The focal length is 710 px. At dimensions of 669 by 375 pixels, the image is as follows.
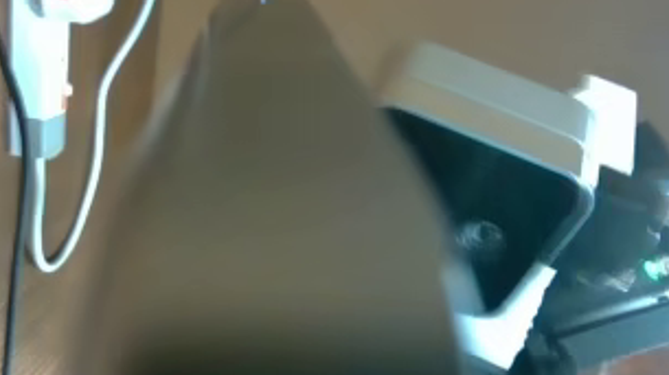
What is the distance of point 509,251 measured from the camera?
140 millimetres

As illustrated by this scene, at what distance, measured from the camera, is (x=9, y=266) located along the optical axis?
1.674 feet

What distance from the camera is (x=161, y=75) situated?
0.883 m

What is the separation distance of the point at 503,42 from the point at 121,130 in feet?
1.515

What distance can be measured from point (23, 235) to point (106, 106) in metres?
0.209

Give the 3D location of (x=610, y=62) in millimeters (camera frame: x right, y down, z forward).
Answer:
(325, -146, 899)

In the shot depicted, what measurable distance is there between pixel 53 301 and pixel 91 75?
0.208 metres

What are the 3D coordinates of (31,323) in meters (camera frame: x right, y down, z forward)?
(-0.251, 0.112, 0.559)

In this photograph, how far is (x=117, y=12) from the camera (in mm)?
696

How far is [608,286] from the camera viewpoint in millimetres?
223

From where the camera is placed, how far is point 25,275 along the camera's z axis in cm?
53.7

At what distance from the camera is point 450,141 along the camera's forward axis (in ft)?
0.421

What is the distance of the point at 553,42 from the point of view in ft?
2.931

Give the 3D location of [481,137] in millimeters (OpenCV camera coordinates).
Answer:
(25, -8, 127)

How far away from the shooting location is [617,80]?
90.7 centimetres
